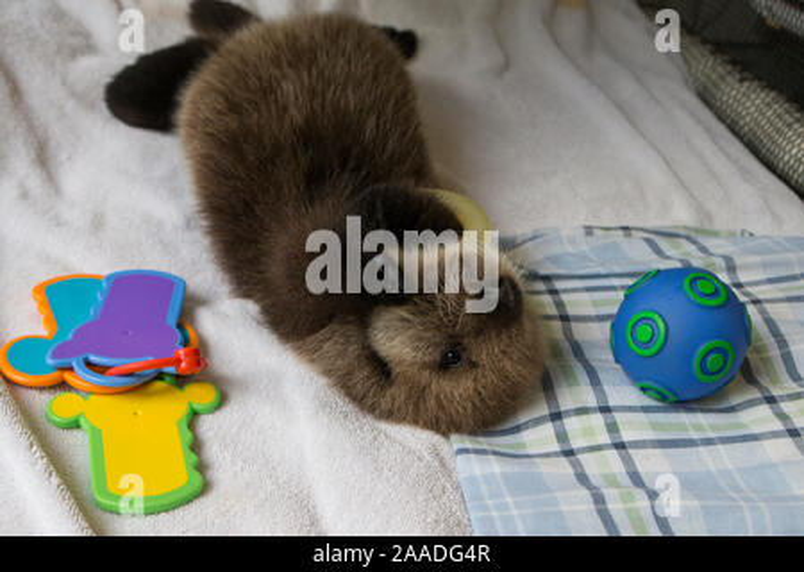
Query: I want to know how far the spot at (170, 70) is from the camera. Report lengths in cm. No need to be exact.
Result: Approx. 102 cm.
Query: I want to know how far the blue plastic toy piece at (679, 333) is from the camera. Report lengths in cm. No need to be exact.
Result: Approx. 78 cm.
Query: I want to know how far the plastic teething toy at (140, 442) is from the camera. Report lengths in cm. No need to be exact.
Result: Approx. 78 cm.
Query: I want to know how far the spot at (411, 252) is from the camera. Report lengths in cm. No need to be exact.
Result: Approx. 80 cm.
